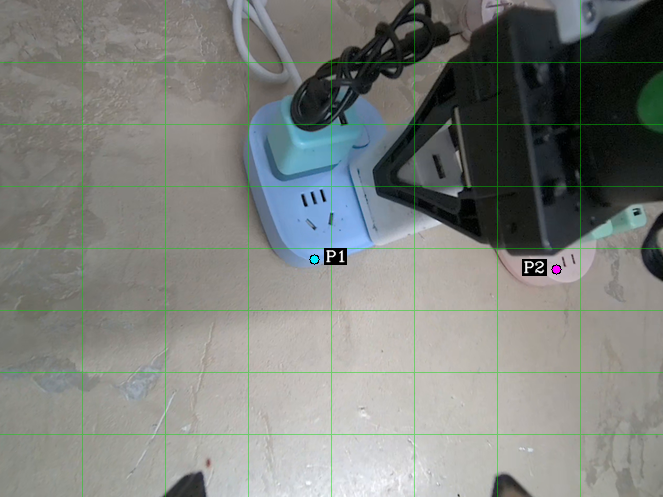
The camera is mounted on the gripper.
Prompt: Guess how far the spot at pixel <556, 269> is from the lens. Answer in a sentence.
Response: It's about 28.1 centimetres away.

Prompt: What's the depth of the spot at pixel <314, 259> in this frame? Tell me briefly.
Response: Roughly 21.0 centimetres.

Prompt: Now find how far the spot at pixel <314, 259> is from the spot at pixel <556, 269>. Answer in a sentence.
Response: That's roughly 20.9 centimetres.

